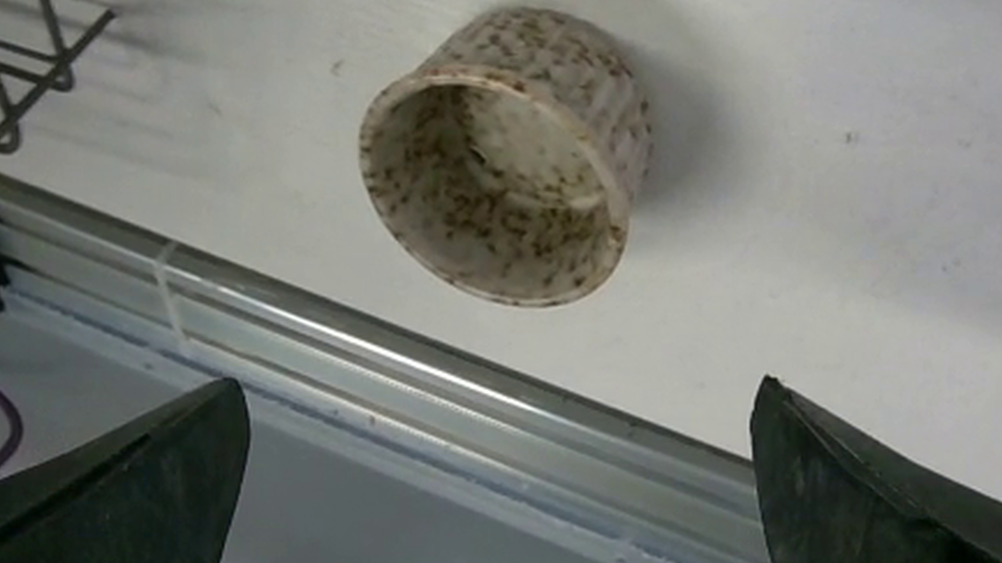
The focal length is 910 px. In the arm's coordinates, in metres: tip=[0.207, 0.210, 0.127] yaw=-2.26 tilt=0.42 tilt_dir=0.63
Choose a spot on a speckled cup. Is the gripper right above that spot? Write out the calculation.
Speckled cup: at (505, 151)
Where the gripper would land: (694, 64)
Offset right in the picture ~ -0.049 m
Offset up in the picture ~ -0.035 m
Picture right, in the arm's axes = (cos(yaw), sin(yaw)) = (cos(-2.26), sin(-2.26)) = (-0.636, -0.772)
Picture up, in the arm's axes = (-sin(yaw), cos(yaw)) = (0.772, -0.636)
Move = offset right * picture right + offset up * picture up = -0.049 * (-0.636, -0.772) + (-0.035) * (0.772, -0.636) = (0.004, 0.060) m
New position = tip + move = (0.207, 0.210) + (0.004, 0.060) = (0.211, 0.270) m
Distance to move = sqrt(0.004**2 + 0.060**2) = 0.060 m
Lined up (within 0.02 m)? 0.060 >= 0.02, so no
